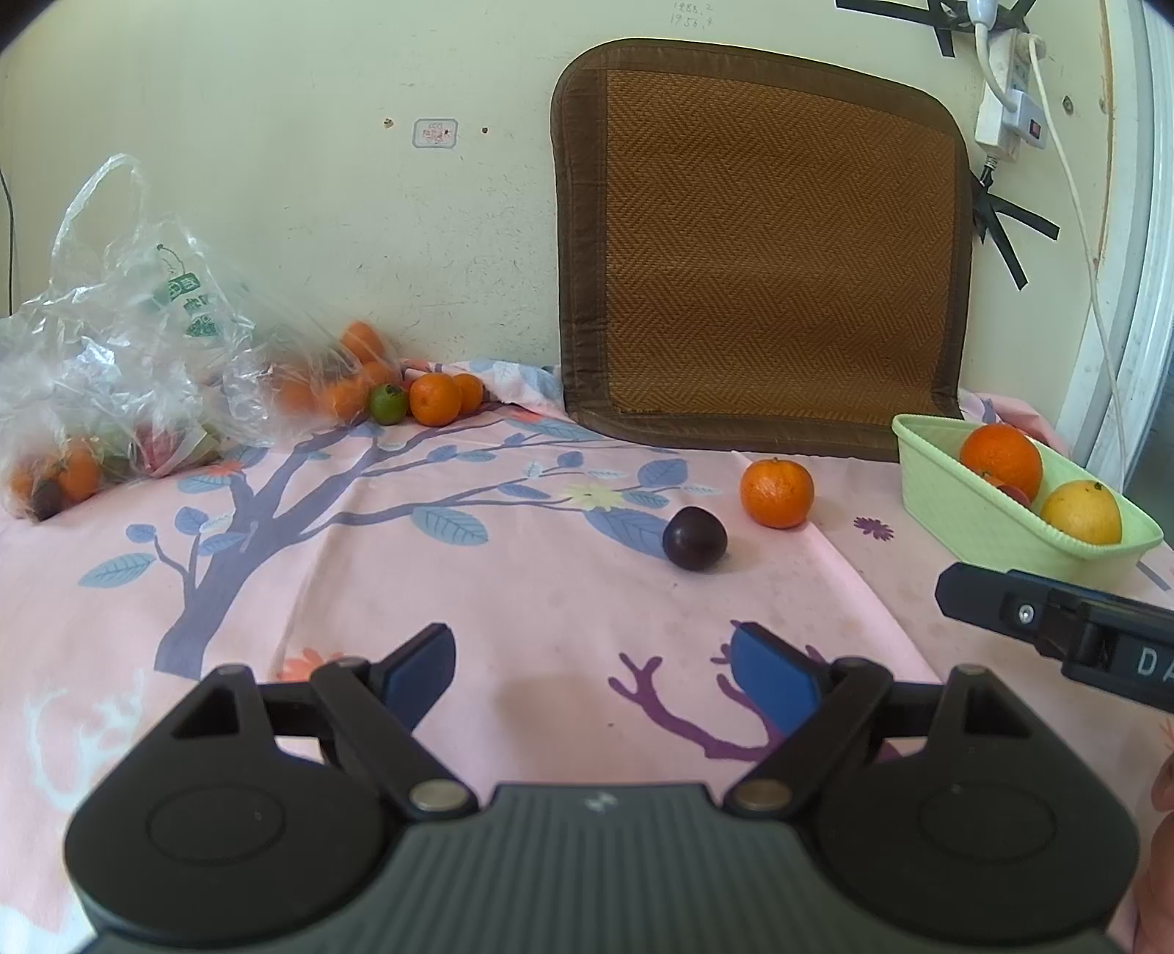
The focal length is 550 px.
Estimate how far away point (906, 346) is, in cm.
43.5
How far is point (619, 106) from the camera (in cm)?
32.8
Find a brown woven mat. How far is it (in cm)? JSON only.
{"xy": [759, 249], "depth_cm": 39.3}
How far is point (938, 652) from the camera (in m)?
0.198
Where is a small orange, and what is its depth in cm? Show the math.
Location: (775, 492)
Opposite edges: (772, 528), (780, 459)
Apparent size = sqrt((780 - 772)**2 + (528 - 459)**2) = 69 px
Real size ~ 3.5 cm
Distance = focal length * real size / apparent size = 550 * 3.5 / 69 = 27.9 cm
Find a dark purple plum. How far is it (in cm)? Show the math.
Location: (694, 537)
Opposite edges: (668, 522), (722, 558)
Apparent size = sqrt((722 - 668)**2 + (558 - 522)**2) = 65 px
Real size ~ 2.9 cm
Distance = focal length * real size / apparent size = 550 * 2.9 / 65 = 24.5 cm
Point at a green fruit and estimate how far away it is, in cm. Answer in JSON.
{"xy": [386, 402], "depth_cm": 35.2}
